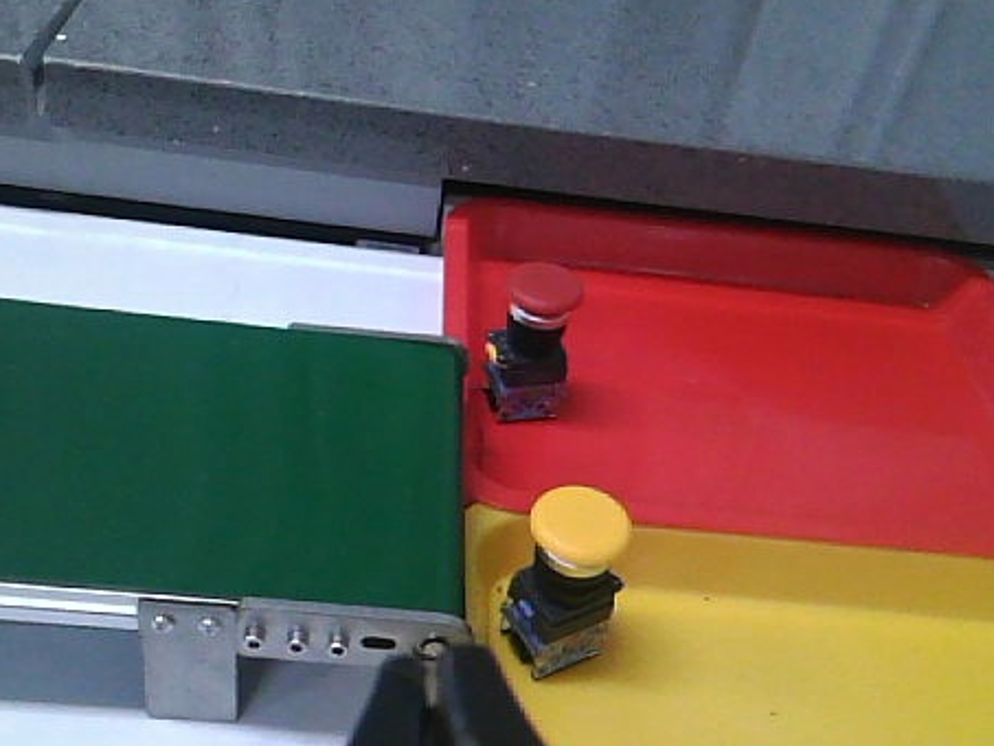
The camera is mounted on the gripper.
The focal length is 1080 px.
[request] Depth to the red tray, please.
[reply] 59.3 centimeters.
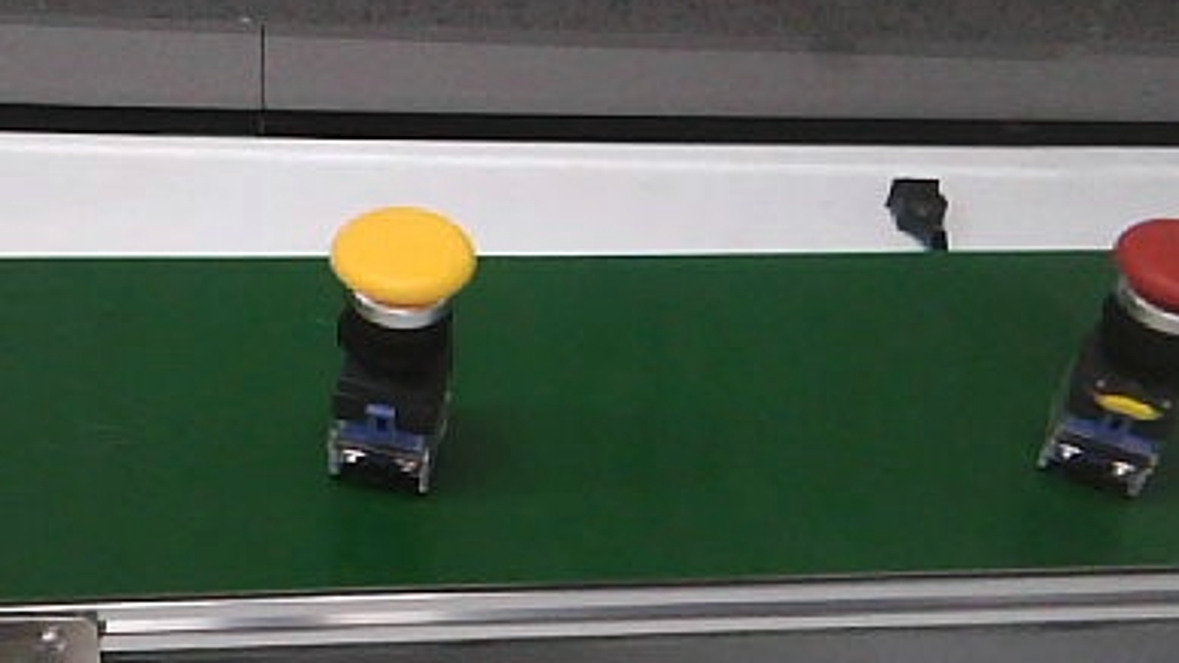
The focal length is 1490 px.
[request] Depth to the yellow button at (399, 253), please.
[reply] 38.4 centimeters.
